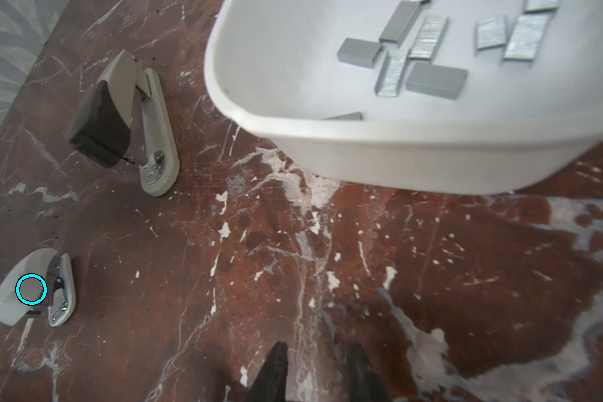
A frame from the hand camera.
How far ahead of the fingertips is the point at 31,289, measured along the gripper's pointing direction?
About 80mm

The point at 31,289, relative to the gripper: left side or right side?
Left

